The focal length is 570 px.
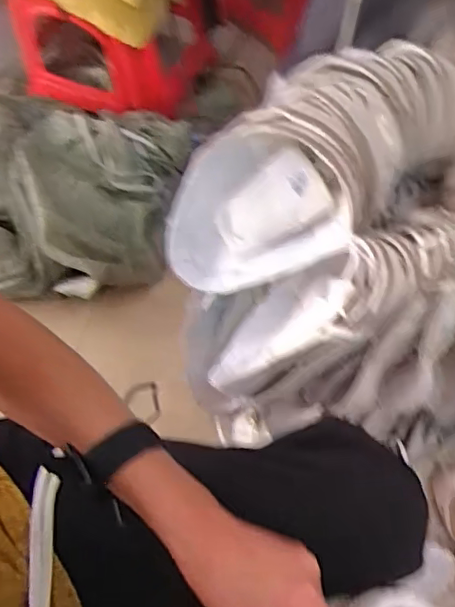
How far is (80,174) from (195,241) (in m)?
0.372

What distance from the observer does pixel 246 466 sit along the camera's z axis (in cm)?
42.0

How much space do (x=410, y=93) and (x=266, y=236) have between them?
0.231 meters

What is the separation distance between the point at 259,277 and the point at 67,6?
583mm

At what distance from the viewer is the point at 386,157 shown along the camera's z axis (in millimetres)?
669

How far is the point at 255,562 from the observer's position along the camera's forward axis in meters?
0.318

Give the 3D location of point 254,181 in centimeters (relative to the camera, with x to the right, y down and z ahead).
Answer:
(3.4, -14.0, 68.5)

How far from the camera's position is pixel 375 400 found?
63.8cm

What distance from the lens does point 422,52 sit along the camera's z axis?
785 millimetres

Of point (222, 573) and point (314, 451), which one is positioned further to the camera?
point (314, 451)

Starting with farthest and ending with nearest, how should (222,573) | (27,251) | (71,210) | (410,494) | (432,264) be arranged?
1. (71,210)
2. (27,251)
3. (432,264)
4. (410,494)
5. (222,573)

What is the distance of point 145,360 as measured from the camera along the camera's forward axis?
0.851 metres

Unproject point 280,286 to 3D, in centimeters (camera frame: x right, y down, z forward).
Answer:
(7.1, -1.9, 74.2)

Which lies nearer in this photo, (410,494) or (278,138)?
(410,494)

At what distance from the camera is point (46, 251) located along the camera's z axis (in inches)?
34.92

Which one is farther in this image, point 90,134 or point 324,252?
point 90,134

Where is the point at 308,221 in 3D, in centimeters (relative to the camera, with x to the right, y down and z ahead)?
(9.8, -9.4, 68.1)

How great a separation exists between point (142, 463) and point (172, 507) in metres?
0.032

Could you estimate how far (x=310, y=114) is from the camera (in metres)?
0.633

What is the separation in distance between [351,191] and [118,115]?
1.911 feet

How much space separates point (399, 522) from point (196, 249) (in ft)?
1.393

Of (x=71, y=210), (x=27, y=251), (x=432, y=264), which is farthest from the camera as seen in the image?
(x=71, y=210)

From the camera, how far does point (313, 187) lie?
67.3cm
